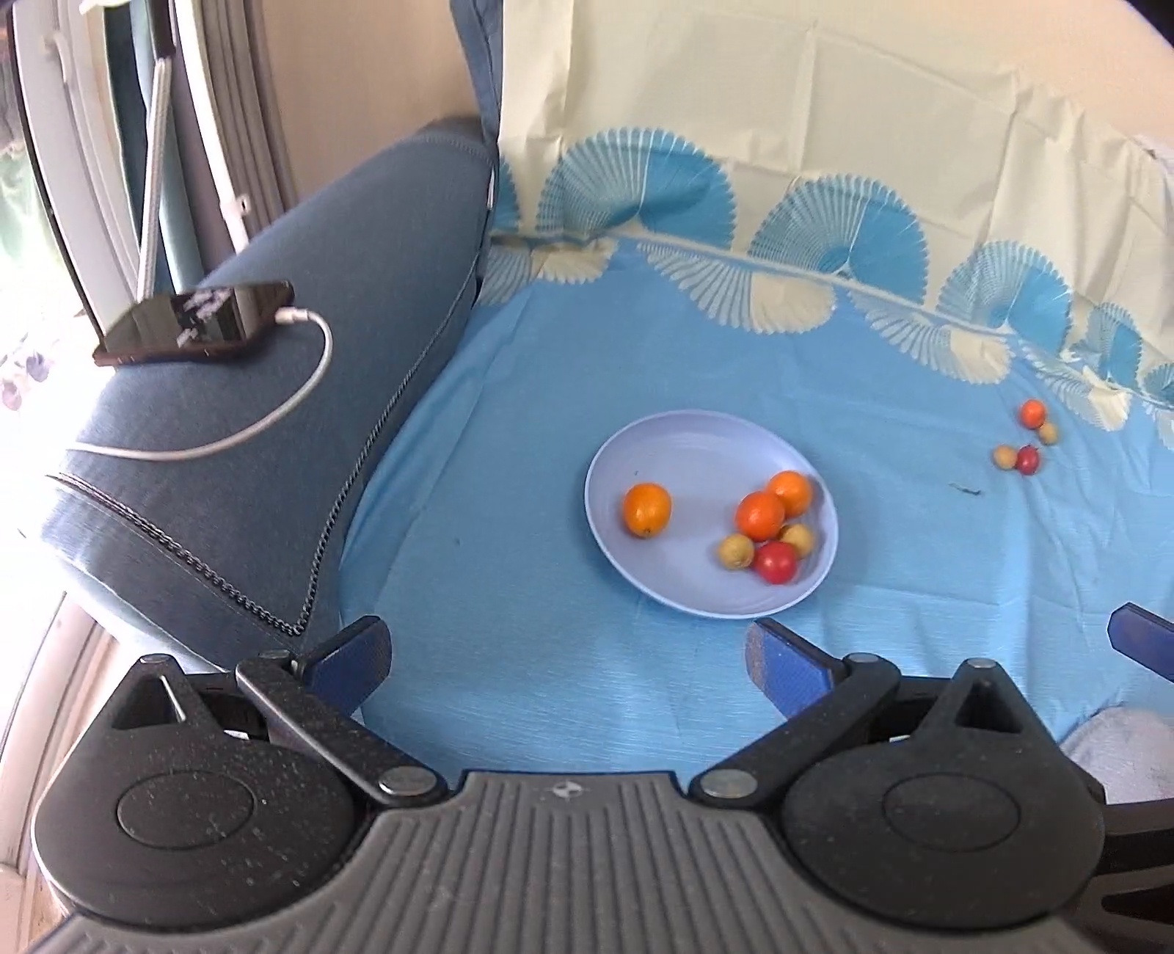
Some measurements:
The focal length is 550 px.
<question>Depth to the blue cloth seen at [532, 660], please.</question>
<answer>13.3 in.</answer>
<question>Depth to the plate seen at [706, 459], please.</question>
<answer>17.7 in.</answer>
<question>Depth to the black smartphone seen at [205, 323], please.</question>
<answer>11.4 in.</answer>
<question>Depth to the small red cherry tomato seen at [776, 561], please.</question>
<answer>14.3 in.</answer>
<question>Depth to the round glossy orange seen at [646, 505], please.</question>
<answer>15.1 in.</answer>
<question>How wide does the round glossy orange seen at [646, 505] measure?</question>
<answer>1.4 in.</answer>
